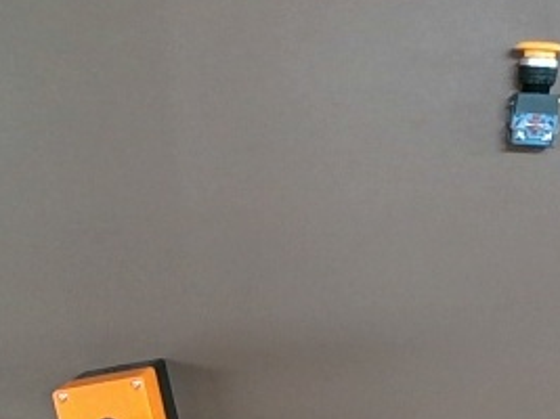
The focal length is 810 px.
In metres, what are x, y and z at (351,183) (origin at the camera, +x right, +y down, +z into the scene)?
(0.058, -0.020, 0.654)

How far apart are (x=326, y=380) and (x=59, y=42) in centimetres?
34.0

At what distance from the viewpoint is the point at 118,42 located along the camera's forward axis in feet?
2.21

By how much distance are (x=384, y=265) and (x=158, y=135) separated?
0.21m

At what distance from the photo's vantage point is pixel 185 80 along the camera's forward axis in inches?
26.31

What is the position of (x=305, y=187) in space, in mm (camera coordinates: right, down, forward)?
(22, -16, 659)

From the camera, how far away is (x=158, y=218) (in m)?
0.68

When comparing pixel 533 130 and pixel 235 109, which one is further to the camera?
pixel 235 109

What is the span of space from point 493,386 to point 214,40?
14.00 inches

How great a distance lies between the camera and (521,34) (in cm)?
63.0

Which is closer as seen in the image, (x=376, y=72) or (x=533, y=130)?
(x=533, y=130)

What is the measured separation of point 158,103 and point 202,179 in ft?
0.22

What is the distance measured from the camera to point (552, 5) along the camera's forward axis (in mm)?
626

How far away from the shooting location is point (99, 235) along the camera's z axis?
2.243 feet

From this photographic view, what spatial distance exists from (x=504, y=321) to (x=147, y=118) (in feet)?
1.08

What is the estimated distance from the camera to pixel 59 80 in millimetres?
682

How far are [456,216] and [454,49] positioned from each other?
0.13m

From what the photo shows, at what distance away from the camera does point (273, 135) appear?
661mm

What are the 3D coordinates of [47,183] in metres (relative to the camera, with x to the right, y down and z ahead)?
(-0.184, -0.019, 0.688)

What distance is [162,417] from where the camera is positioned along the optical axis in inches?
25.20

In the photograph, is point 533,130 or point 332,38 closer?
point 533,130
